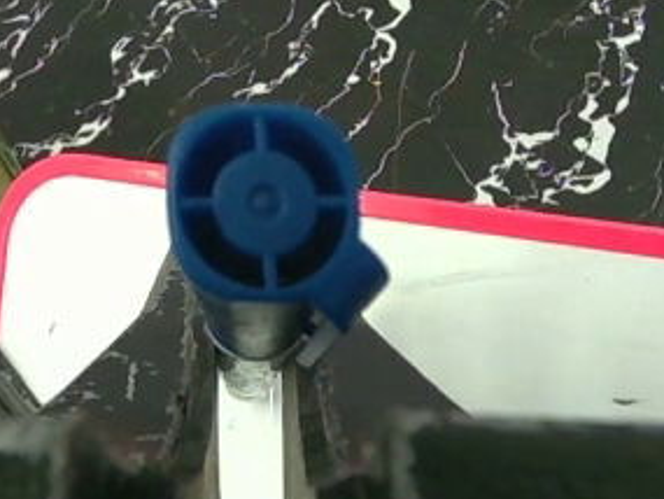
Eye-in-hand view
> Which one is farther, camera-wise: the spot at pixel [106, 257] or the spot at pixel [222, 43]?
the spot at pixel [222, 43]
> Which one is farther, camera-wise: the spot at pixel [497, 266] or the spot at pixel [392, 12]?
the spot at pixel [392, 12]
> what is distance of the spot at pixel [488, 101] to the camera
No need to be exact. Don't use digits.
forty-nine centimetres
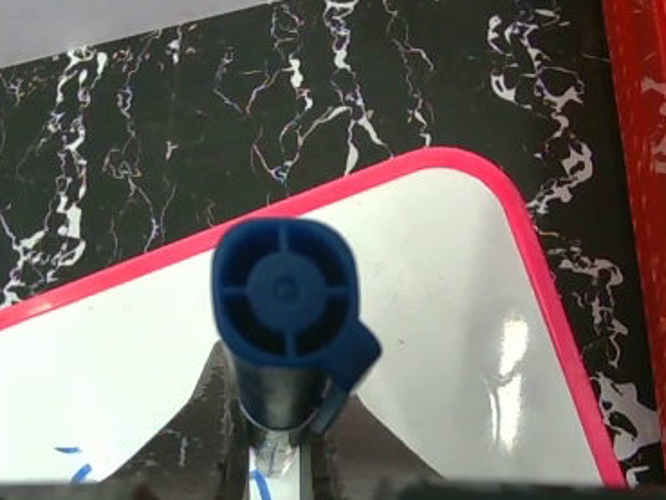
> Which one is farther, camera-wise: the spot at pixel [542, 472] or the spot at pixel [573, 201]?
the spot at pixel [573, 201]
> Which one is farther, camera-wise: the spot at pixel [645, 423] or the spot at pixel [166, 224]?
the spot at pixel [166, 224]
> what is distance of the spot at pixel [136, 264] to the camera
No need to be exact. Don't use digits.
twenty-one centimetres
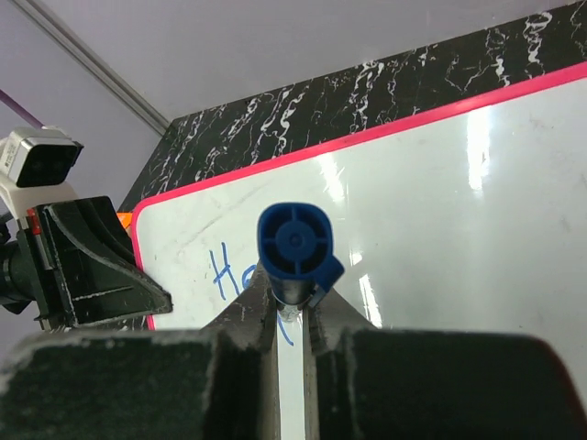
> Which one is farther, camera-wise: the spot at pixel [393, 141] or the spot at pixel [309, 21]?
the spot at pixel [309, 21]
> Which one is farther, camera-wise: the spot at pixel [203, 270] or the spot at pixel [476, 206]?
the spot at pixel [203, 270]
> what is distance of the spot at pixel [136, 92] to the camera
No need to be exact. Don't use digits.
eighty centimetres
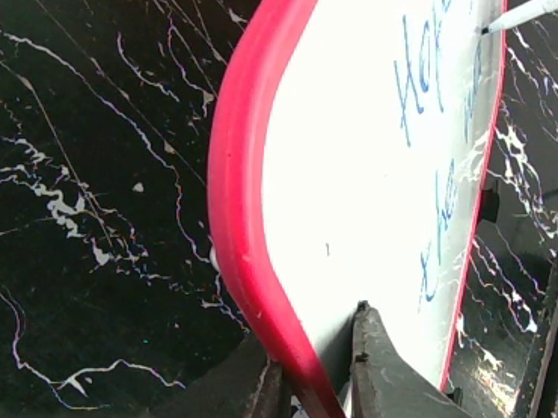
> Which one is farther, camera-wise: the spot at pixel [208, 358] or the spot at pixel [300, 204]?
the spot at pixel [208, 358]
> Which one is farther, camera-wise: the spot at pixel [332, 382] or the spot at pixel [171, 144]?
the spot at pixel [171, 144]
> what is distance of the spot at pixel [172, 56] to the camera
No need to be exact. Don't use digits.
thirty centimetres
